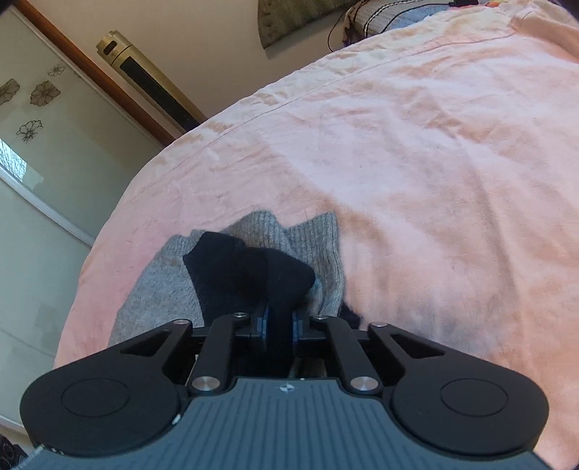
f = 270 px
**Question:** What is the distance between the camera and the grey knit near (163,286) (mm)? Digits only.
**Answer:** 203

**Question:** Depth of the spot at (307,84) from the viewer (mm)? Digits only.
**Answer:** 359

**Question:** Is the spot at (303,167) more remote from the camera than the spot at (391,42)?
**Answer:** no

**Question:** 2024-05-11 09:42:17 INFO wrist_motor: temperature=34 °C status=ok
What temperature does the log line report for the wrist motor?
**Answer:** 34 °C

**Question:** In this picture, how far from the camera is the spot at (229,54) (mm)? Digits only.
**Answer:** 956

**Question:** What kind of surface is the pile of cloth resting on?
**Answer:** It is resting on a wrinkled, pale pink sheet that looks like bedding.

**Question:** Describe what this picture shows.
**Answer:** A black gripper reaches toward a small heap of grey and dark fabric on a wrinkled pink sheet, with a wall and a pale panel with dark floral marks in the background.

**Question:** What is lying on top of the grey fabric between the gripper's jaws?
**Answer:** A piece of black or very dark fabric is lying on top of the grey fabric.

